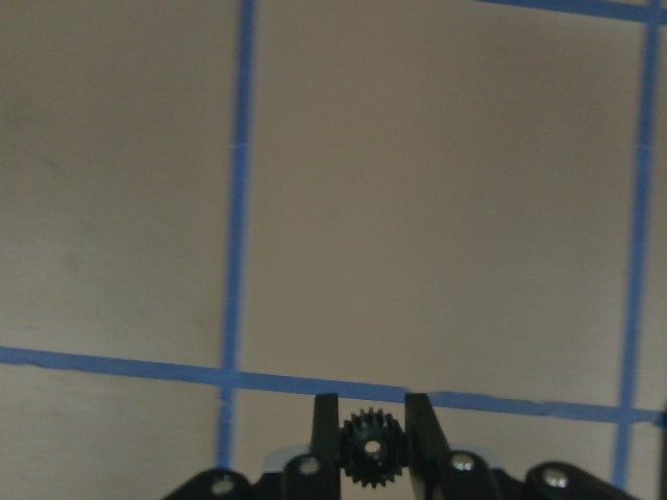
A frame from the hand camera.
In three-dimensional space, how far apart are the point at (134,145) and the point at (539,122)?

0.237 m

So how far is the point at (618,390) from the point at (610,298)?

0.057 m

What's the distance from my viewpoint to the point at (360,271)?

0.288 m

